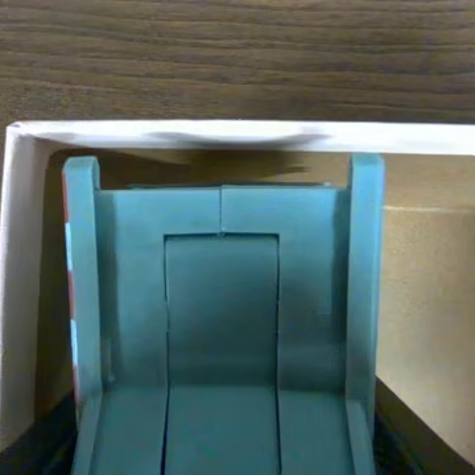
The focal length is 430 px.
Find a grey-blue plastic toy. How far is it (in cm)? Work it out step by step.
Location: (226, 272)
Opposite edges: (71, 314), (376, 314)
Apparent size = 376 - 71 = 305 px
Actual size ≈ 5.0 cm
Distance from the camera = focal length · actual size / apparent size = 430 · 5.0 / 305 = 7.0 cm
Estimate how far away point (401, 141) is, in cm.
7.7
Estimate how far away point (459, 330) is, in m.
0.16
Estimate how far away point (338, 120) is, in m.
0.17
